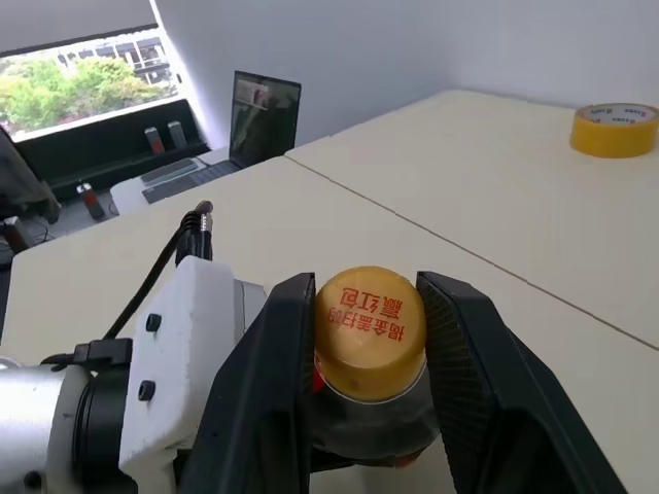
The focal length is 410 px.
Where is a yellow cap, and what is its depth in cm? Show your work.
Location: (369, 309)
Endpoints: (370, 267), (370, 399)
Size in the image = 399 - 267 = 132 px
True size: about 2.9 cm
Depth = focal length * true size / size in the image = 410 * 2.9 / 132 = 9.0 cm
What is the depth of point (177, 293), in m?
0.121
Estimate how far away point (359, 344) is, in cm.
8.3
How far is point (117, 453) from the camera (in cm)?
13.1
